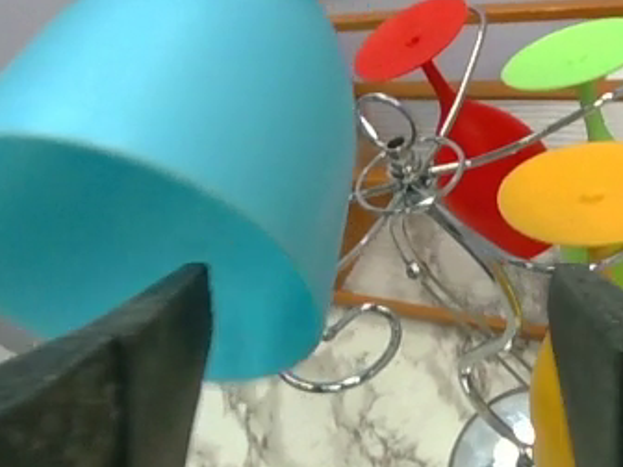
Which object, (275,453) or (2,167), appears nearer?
(2,167)

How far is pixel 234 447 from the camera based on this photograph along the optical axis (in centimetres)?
70.6

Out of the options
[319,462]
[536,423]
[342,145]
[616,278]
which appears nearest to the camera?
[342,145]

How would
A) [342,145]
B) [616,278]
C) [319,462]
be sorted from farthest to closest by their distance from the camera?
[319,462] → [616,278] → [342,145]

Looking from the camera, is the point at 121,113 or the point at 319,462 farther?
the point at 319,462

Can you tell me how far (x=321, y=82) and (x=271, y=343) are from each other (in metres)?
0.06

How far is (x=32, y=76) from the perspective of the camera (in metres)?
0.14

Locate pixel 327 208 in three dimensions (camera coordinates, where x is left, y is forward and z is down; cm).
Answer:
(-0.3, 14.8, -0.5)

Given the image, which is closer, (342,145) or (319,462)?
(342,145)

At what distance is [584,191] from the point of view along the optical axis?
28.3 cm

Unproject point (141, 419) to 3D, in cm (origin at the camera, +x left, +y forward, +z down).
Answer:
(2.5, 11.4, 2.7)

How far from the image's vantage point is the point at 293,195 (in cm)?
13.7

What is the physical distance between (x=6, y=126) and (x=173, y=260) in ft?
0.18

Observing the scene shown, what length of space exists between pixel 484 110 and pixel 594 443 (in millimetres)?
353

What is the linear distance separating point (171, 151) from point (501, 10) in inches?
16.36

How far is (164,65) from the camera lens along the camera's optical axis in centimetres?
13.5

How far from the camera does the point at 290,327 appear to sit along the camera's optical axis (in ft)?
0.53

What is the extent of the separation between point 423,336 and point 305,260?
57.8 cm

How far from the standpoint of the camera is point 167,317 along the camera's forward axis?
125 millimetres

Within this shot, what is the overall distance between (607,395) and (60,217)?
0.12 meters

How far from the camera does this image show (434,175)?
0.35 meters

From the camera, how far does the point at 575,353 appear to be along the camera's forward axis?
0.409ft

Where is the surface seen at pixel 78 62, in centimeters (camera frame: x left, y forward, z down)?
(4.1, 13.6, -3.1)
